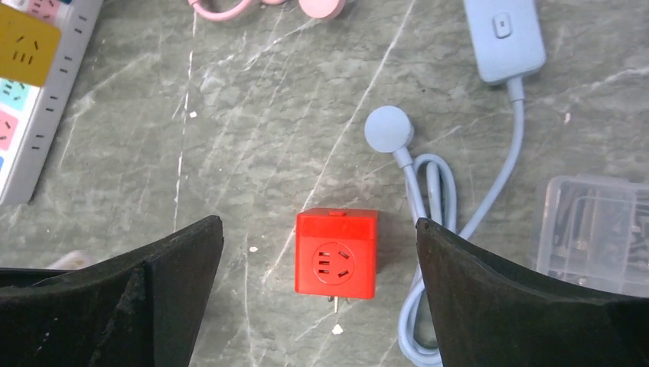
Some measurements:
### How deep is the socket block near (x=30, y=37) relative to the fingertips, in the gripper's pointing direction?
approx. 20.0 centimeters

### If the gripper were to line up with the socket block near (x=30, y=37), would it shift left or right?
left

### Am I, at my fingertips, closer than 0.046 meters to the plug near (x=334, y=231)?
no

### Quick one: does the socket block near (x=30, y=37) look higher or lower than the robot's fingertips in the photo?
higher

